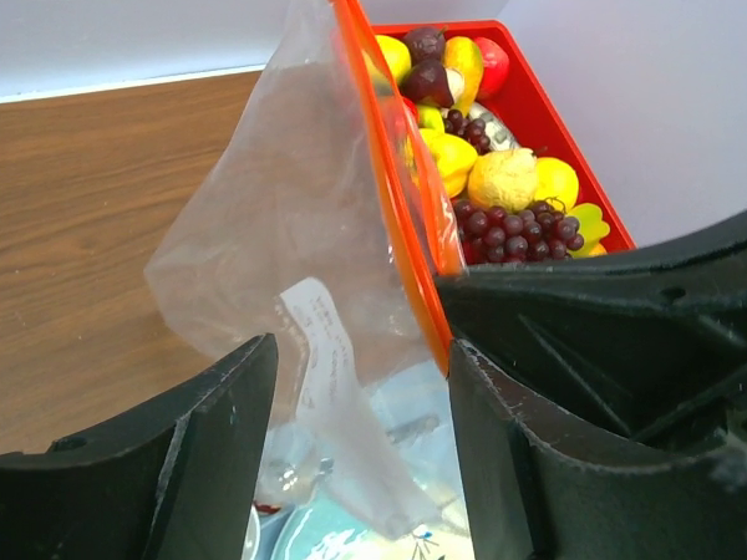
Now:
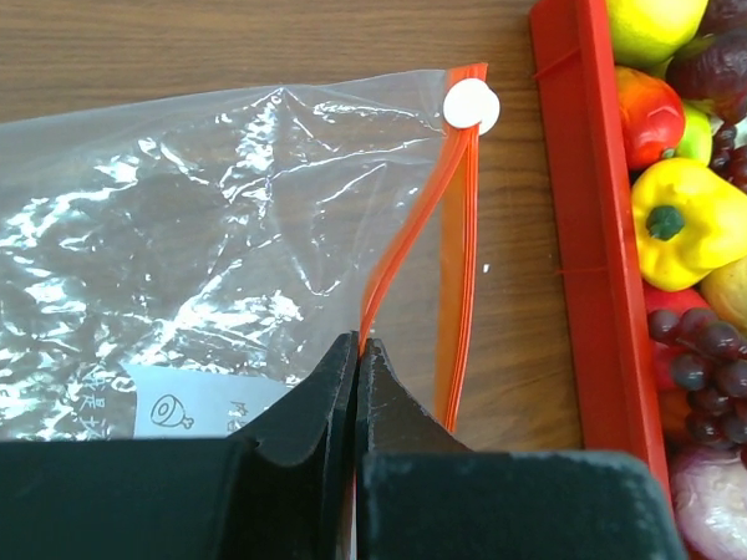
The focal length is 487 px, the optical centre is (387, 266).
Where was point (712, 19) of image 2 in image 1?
[417, 59]
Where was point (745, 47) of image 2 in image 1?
[429, 68]
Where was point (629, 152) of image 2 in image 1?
hidden
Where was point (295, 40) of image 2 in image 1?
[190, 127]
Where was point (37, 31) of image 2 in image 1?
[45, 153]
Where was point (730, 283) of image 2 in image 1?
[473, 186]
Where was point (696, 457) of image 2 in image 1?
hidden
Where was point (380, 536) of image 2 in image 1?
on the gripper
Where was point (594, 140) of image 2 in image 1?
hidden
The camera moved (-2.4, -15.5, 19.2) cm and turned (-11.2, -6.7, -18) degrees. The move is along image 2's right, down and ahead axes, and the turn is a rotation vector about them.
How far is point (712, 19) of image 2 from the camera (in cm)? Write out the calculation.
Match in image 1: (417, 59)
Lens distortion: small
Corrected for the turn = (417, 59) rotated by (11.2, 6.7, 18) degrees = (568, -38)
Disparity in x = 568 − 712 = -144 px
Pixels from centre = 568 − 387 = 181 px
Depth = (focal length × move right − pixels from centre × move ahead) / disparity = (487 × (-2.4) − 181 × 19.2) / (-144) = (-1168.8 − 3475.2) / (-144) = -4644 / (-144) = 32.2 cm
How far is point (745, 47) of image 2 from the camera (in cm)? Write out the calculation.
Match in image 1: (429, 68)
Lens distortion: small
Corrected for the turn = (429, 68) rotated by (11.2, 6.7, 18) degrees = (578, -23)
Disparity in x = 578 − 745 = -167 px
Pixels from centre = 578 − 387 = 191 px
Depth = (focal length × move right − pixels from centre × move ahead) / disparity = (487 × (-2.4) − 191 × 19.2) / (-167) = (-1168.8 − 3667.2) / (-167) = -4836 / (-167) = 29.0 cm
